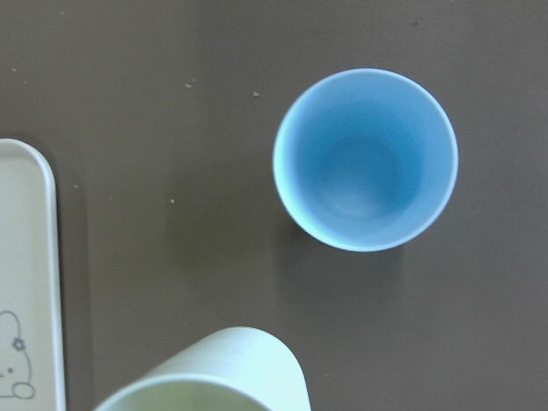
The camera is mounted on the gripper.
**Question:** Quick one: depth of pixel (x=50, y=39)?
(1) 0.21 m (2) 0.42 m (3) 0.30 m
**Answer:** (3) 0.30 m

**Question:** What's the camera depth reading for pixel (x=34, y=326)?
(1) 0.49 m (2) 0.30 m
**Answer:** (2) 0.30 m

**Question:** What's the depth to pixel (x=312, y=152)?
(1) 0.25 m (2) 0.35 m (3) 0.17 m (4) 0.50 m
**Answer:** (1) 0.25 m

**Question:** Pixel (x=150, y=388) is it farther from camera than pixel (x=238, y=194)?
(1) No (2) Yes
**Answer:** (1) No

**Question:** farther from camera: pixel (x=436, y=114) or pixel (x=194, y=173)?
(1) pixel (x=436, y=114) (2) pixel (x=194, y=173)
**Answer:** (2) pixel (x=194, y=173)

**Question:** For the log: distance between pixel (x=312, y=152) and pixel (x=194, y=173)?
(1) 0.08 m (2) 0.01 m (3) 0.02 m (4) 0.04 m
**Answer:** (1) 0.08 m

